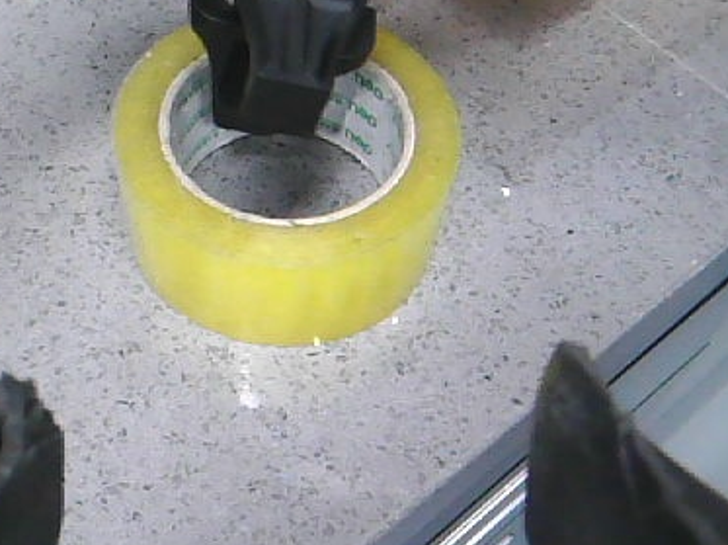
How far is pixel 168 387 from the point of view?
0.989 ft

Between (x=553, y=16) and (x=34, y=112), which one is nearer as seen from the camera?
(x=34, y=112)

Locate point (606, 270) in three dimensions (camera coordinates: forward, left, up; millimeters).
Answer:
(342, -85, 1)

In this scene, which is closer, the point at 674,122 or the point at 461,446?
the point at 461,446

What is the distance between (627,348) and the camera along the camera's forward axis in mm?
346

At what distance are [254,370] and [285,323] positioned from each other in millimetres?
20

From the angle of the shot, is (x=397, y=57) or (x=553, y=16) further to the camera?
(x=553, y=16)

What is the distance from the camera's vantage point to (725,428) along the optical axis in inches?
50.02

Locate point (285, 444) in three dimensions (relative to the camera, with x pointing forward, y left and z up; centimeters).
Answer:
(29.5, 2.4, -5.3)

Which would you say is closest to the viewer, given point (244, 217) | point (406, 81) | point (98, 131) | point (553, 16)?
point (244, 217)

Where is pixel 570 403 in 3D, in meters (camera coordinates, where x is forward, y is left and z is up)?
(0.107, -0.023, -0.014)

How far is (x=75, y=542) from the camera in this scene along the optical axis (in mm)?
272

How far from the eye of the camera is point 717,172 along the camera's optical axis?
14.63 inches

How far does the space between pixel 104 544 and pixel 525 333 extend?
150mm

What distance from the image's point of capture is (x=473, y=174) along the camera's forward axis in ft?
1.185

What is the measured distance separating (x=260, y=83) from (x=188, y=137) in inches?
3.38

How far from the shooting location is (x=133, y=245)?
32.9 cm

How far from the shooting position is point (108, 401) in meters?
0.297

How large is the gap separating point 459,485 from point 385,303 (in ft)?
0.203

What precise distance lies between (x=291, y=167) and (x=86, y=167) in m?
0.075

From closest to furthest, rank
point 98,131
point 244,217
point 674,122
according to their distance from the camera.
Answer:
point 244,217
point 98,131
point 674,122

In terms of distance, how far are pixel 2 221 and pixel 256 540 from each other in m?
0.144

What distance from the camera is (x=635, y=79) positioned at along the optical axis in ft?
1.300
